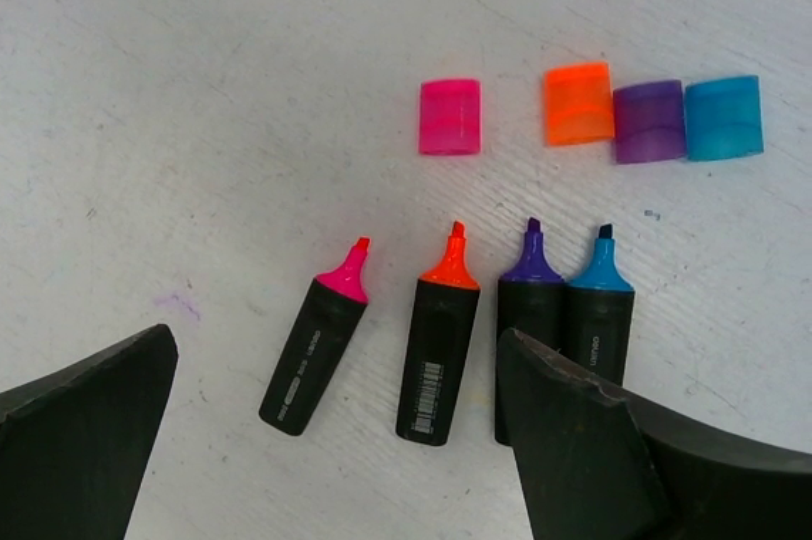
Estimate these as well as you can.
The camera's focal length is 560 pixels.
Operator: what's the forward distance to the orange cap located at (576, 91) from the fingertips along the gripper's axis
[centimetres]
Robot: 12.3
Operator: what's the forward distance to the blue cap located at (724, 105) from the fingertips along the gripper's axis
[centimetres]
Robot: 10.9
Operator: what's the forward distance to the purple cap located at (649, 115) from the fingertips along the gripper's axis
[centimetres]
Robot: 11.0
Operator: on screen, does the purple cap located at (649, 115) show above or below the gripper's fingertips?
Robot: above
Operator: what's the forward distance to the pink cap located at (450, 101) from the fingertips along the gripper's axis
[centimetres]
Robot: 12.8
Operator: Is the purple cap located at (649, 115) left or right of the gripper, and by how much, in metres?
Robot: right 0.122
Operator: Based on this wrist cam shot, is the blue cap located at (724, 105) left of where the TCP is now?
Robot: no
